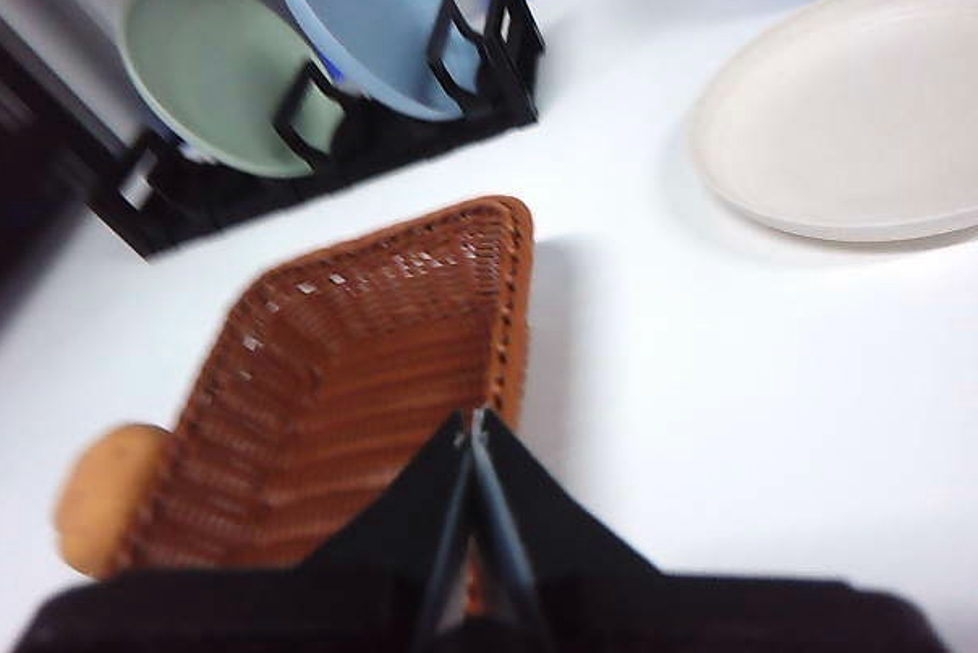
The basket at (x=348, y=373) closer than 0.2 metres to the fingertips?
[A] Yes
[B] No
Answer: [B] No
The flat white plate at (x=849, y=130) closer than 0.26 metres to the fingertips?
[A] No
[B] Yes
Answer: [A] No
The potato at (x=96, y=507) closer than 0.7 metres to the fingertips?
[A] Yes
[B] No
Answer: [A] Yes
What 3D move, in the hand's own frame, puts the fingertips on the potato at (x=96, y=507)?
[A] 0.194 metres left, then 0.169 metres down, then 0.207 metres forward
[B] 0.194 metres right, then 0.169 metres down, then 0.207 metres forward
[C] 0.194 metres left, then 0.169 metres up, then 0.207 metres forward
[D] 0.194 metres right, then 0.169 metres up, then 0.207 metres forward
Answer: [A] 0.194 metres left, then 0.169 metres down, then 0.207 metres forward
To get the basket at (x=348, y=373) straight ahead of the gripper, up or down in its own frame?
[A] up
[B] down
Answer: [B] down
